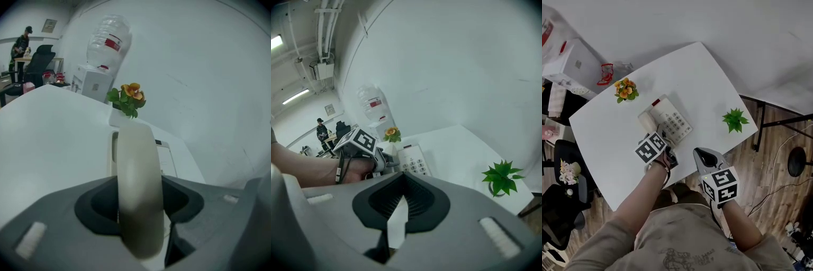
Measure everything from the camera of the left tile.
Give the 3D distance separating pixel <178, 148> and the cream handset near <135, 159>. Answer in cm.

Roughly 40.6 centimeters.

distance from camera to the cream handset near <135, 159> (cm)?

The cream handset near <135, 159> sits about 7.1 centimeters away.

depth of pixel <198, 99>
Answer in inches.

Pixel <198, 99> sits about 15.9 inches away.

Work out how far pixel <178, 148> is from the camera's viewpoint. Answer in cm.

Maybe 39.9 centimeters.

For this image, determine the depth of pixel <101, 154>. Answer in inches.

Looks like 6.8 inches.

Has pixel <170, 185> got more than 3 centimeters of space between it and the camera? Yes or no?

yes

